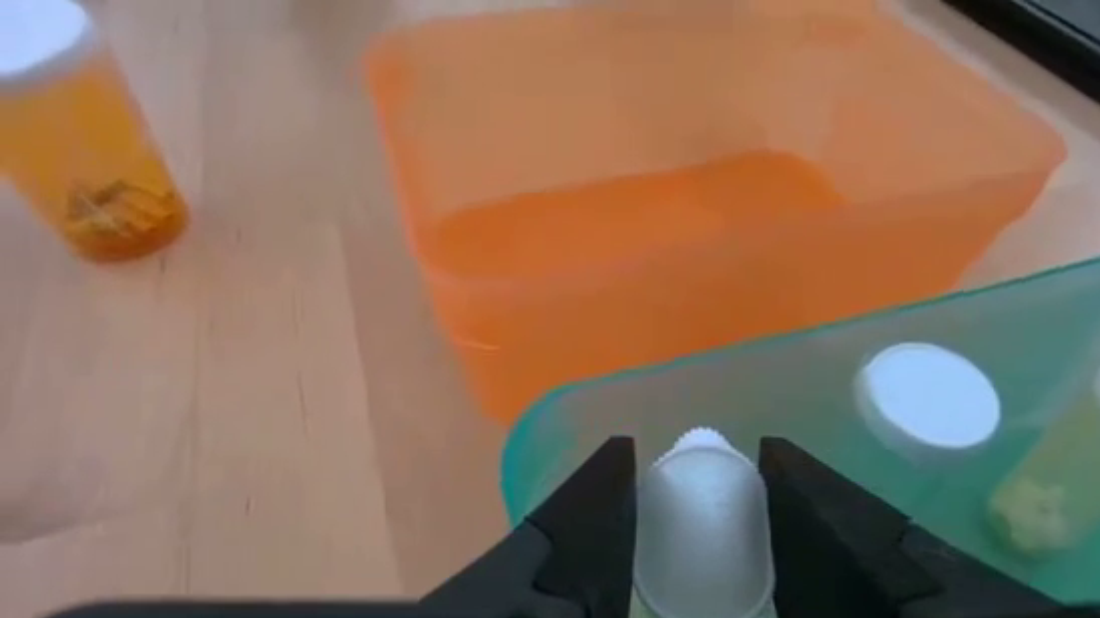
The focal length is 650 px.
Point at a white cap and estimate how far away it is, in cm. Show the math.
Location: (926, 392)
Edges: (879, 354), (974, 449)
Size in pixels = sqrt((974 - 879)^2 + (449 - 354)^2) = 134 px
Real size: about 2.6 cm
Distance from the camera = focal length * real size / size in pixels = 650 * 2.6 / 134 = 12.6 cm
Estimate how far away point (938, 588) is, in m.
0.060
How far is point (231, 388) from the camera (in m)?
0.185
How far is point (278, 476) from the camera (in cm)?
16.9
